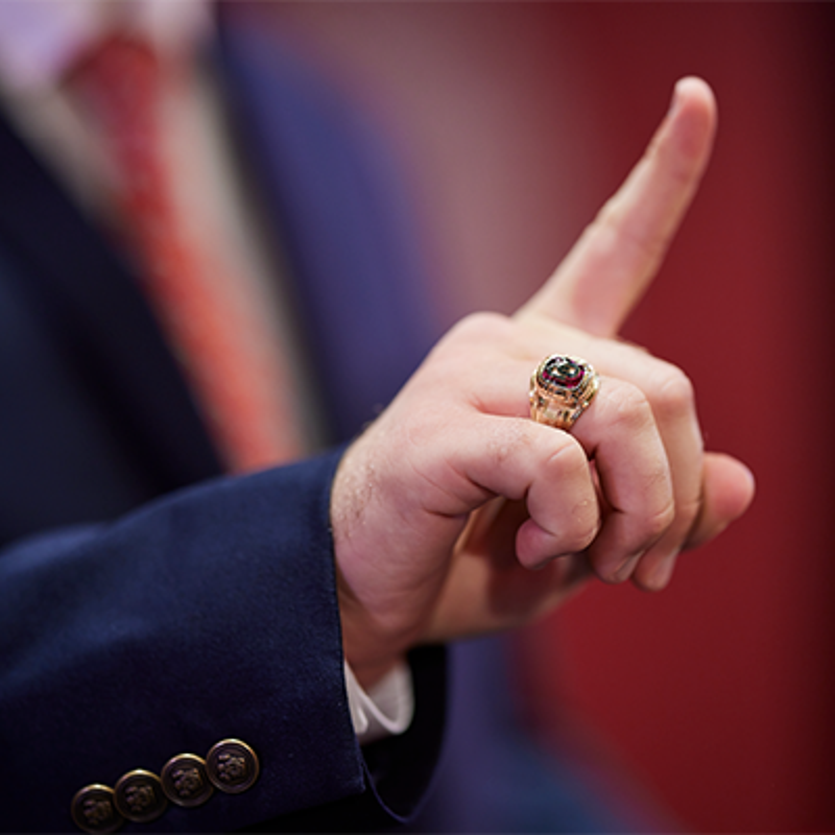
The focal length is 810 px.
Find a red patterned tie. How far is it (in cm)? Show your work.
Pixel: (184, 266)
Edge pixels: (97, 49), (264, 466)
Apparent span = √((264 - 97)² + (466 - 49)²) = 449 px
Physical span ≈ 20.0 cm
Depth = focal length · physical span / apparent span = 810 · 20.0 / 449 = 36.1 cm
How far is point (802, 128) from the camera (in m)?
0.32
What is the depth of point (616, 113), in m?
0.34
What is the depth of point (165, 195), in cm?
35.7
